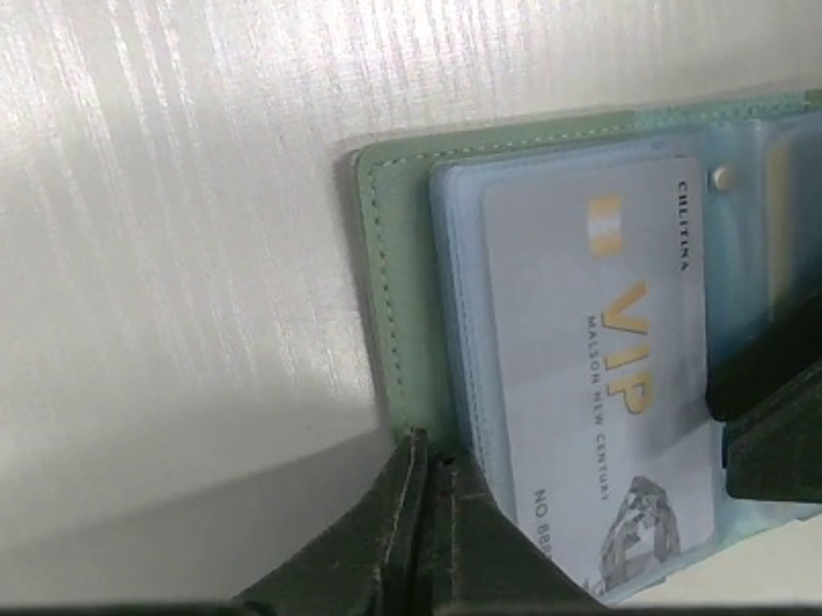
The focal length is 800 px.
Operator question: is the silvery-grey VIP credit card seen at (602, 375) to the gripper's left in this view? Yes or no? no
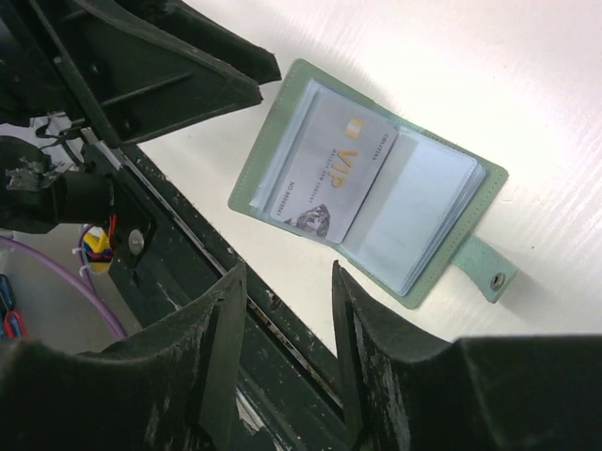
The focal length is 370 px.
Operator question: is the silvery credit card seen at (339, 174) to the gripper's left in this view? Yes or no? no
